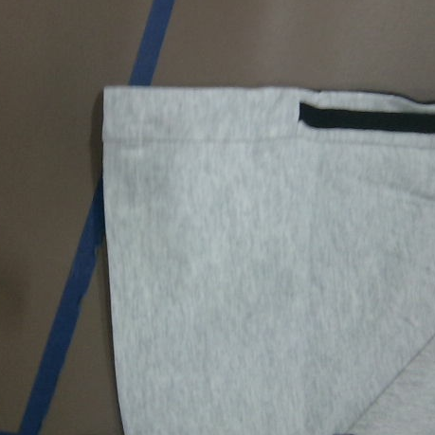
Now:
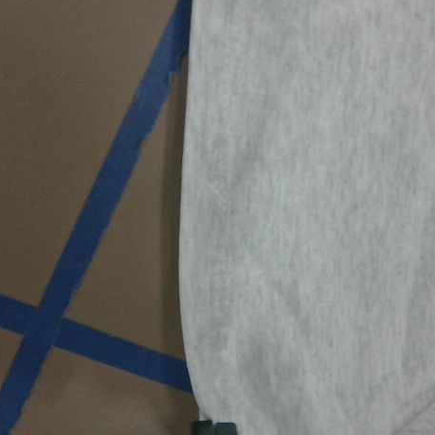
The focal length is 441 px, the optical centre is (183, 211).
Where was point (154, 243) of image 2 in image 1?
[98, 371]
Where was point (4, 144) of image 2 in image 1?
out of view
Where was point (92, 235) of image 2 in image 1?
[52, 374]
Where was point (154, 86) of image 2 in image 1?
[85, 258]
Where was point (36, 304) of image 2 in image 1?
[16, 431]
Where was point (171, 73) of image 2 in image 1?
[96, 247]
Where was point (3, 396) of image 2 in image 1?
out of view
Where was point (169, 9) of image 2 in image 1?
[88, 202]
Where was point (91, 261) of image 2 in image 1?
[54, 392]
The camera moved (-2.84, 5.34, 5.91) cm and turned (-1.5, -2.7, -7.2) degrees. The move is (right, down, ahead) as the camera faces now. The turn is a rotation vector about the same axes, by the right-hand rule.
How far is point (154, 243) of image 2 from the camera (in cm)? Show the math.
In image 1: (98, 371)
Lens distortion: small
Without the rotation = (98, 371) rotated by (1.5, 2.7, 7.2) degrees = (102, 346)
Disparity in y = 346 - 243 = 103 px
Pixels from centre = 346 - 211 = 135 px
Depth = (focal length * move down - pixels from centre * move ahead) / disparity = (441 * 5.34 - 135 * 5.91) / 103 = (2354.94 - 797.85) / 103 = 1557.09 / 103 = 15.1 cm
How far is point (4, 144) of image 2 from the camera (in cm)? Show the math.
In image 1: out of view, so can't triangulate
Depth by eye ~ 13.9 cm
